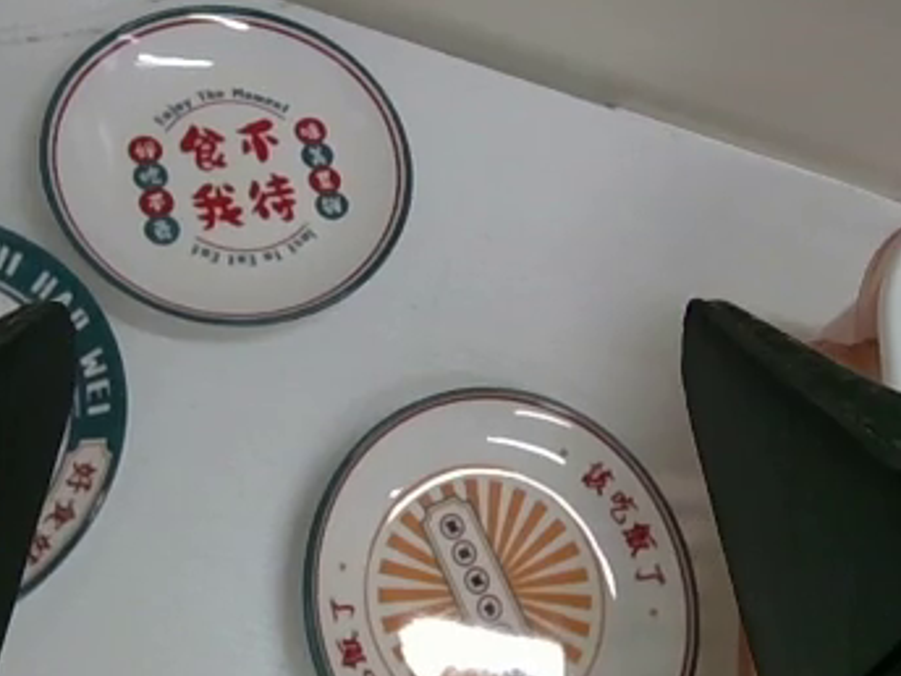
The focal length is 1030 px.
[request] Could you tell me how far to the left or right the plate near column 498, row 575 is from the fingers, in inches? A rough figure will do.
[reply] right: 2 in
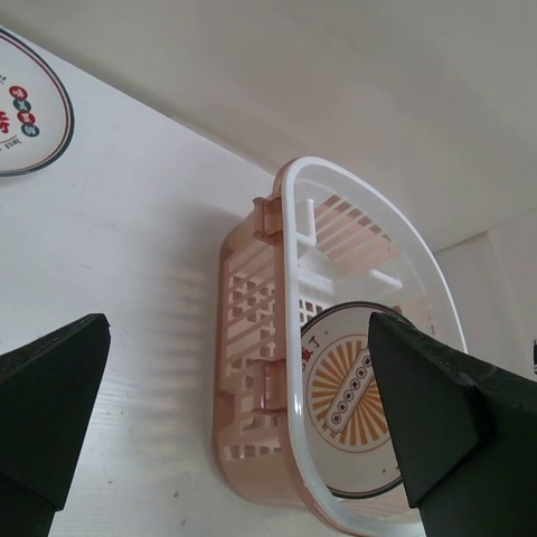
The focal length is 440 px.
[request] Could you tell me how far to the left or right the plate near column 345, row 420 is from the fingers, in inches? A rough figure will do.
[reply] right: 4 in
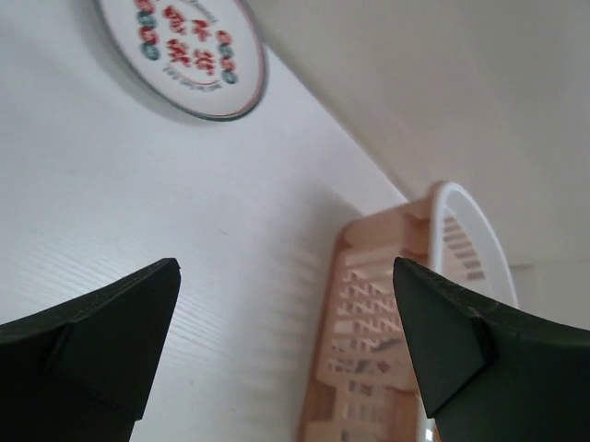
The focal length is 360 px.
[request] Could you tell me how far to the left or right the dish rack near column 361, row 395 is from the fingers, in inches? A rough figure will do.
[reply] right: 3 in
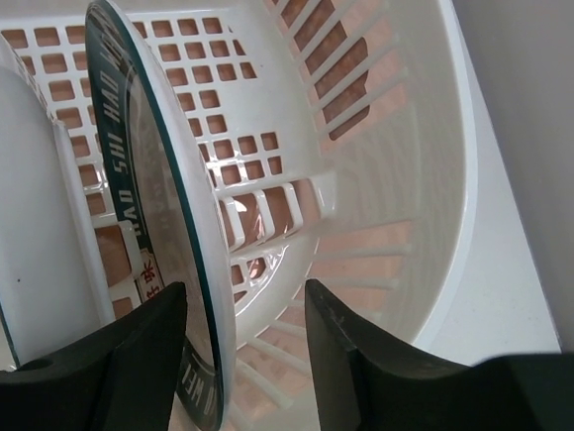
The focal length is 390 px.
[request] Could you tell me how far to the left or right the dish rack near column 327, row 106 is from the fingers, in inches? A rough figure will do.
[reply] right: 2 in
